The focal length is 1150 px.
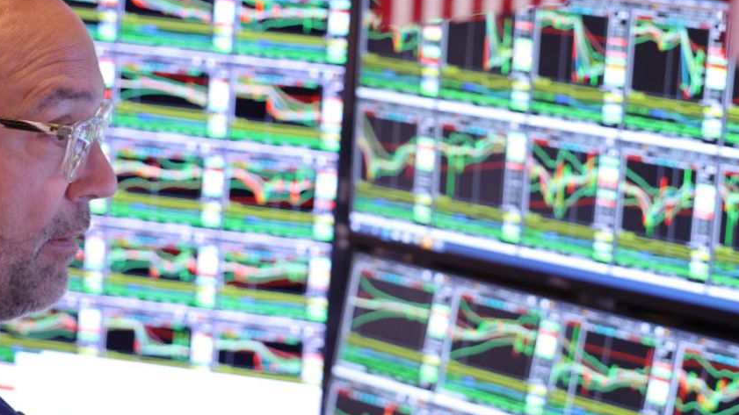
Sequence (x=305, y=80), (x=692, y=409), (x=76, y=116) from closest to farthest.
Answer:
(x=76, y=116) < (x=692, y=409) < (x=305, y=80)

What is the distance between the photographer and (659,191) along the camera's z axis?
177 cm

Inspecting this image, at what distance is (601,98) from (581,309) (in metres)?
0.34

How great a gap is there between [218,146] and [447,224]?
0.47 m

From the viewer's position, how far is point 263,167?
6.99 feet

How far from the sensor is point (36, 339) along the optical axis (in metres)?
2.25

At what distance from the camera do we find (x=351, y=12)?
200cm

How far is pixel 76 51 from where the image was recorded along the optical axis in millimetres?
1276

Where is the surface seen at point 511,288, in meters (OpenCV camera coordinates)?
(0.24, 0.13, 1.91)

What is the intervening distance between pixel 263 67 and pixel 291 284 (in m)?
0.41

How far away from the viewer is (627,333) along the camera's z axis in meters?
1.81

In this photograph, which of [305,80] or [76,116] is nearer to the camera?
[76,116]

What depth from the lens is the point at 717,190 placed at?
173 centimetres

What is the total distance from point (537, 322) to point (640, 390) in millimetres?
200

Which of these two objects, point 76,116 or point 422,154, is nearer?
point 76,116

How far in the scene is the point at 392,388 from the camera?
6.66 ft

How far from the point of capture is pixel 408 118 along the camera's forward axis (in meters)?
1.98

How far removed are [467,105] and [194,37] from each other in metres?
0.55

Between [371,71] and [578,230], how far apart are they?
0.46m

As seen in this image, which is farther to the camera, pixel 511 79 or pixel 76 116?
pixel 511 79

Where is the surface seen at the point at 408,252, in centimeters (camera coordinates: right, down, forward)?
(7, 8, 201)

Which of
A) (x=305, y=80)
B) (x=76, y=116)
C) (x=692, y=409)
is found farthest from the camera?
(x=305, y=80)

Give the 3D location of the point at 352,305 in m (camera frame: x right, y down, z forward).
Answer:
(-0.03, 0.18, 2.08)
